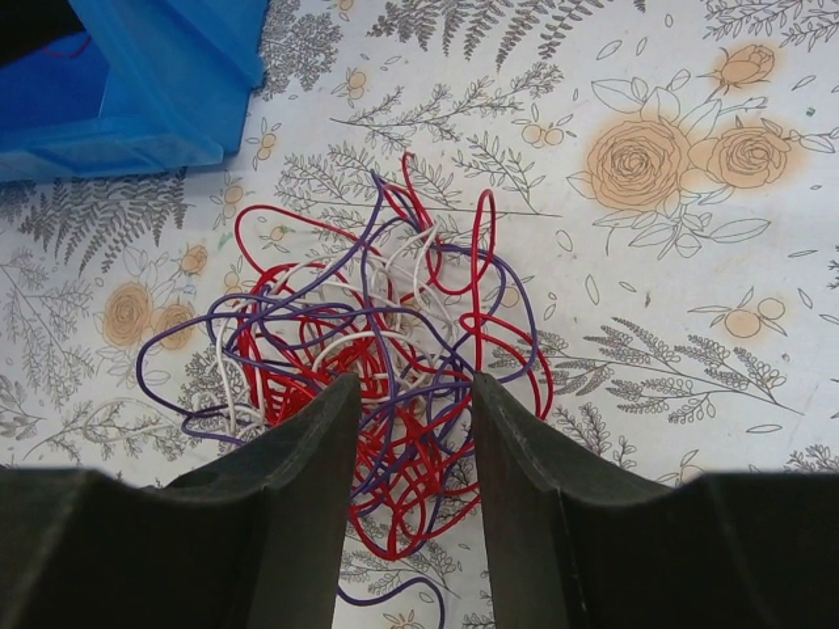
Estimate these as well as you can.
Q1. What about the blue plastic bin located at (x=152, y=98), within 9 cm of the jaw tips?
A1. No

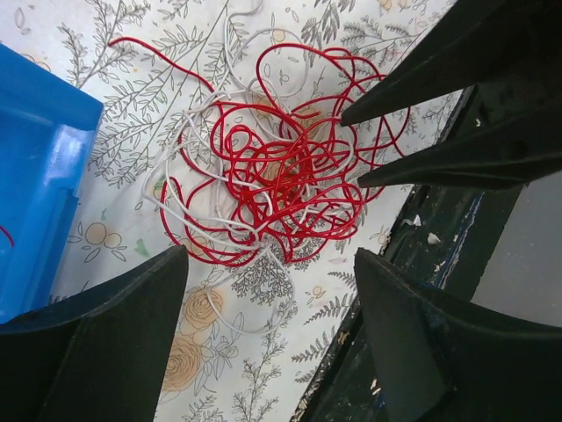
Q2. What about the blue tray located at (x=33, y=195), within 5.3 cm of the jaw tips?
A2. No

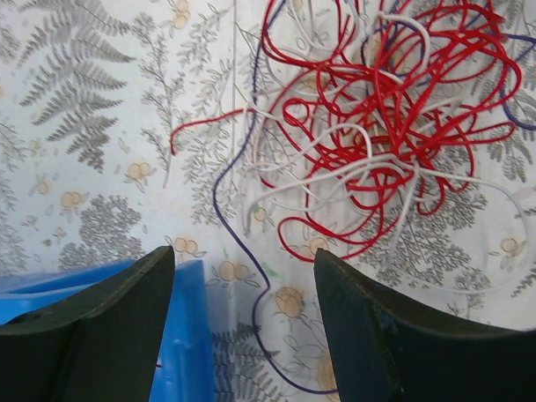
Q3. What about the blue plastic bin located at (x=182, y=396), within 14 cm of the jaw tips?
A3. Yes

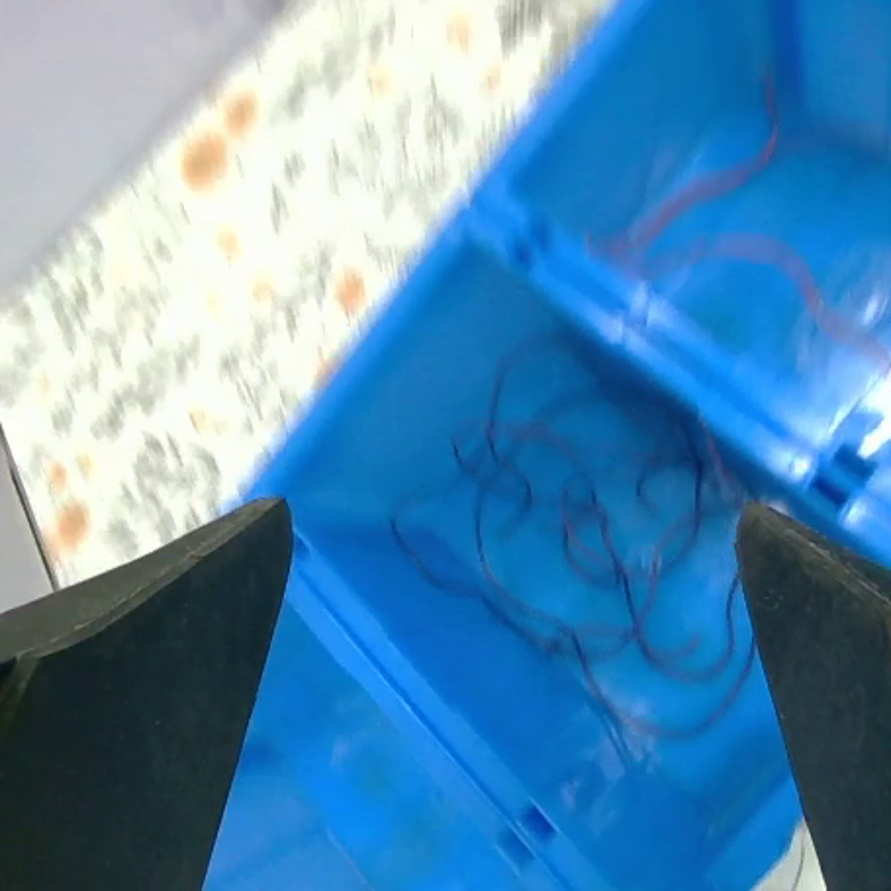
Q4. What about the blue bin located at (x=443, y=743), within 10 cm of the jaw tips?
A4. No

